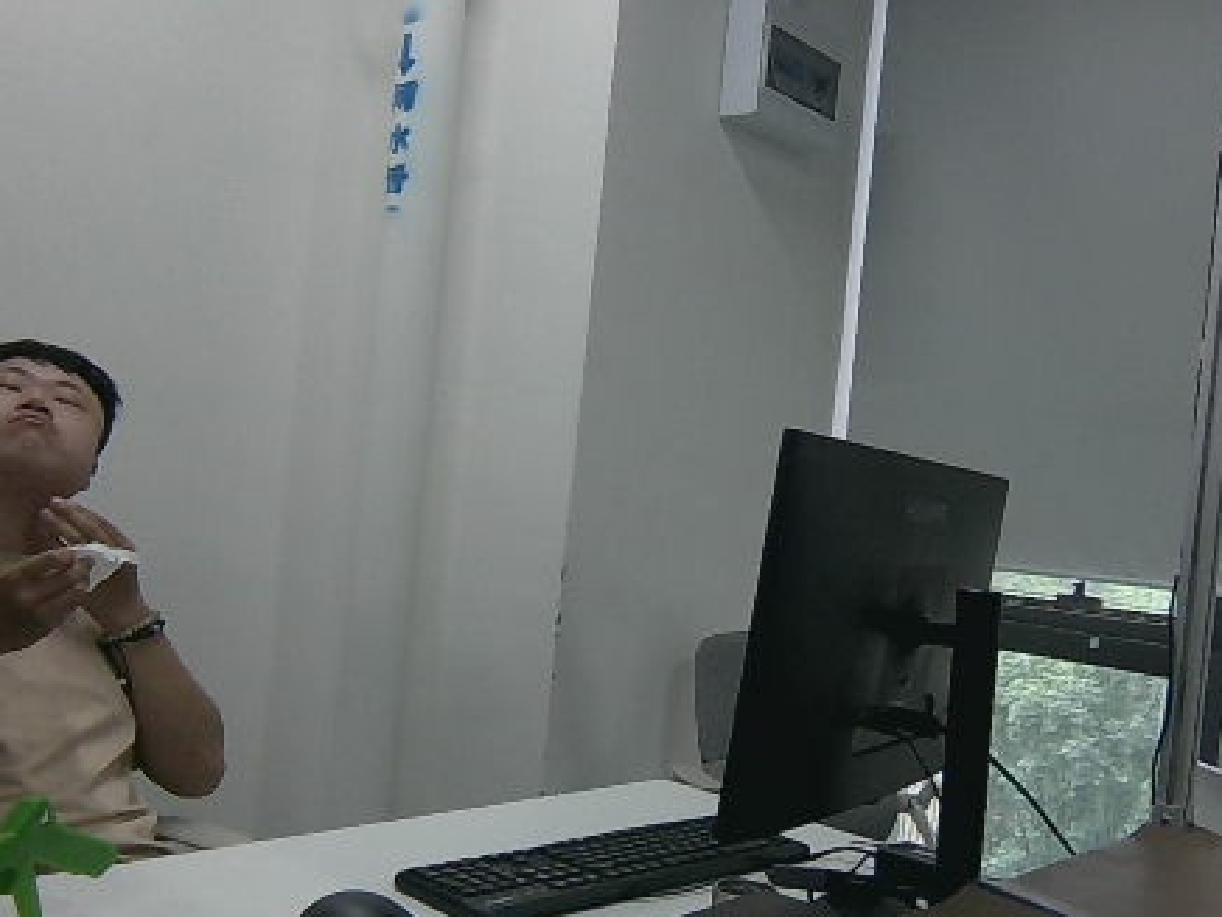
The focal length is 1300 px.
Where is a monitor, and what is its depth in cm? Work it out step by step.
Position in the image: (870, 649)
Opposite edges: (853, 806), (914, 458)
Apparent size = √((914 − 853)² + (806 − 458)²) = 353 px
Actual size ≈ 31.1 cm
Distance = focal length × actual size / apparent size = 1300 × 31.1 / 353 = 114.5 cm
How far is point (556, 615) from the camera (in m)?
2.33
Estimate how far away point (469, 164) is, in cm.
248.5
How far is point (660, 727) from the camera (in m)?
2.60
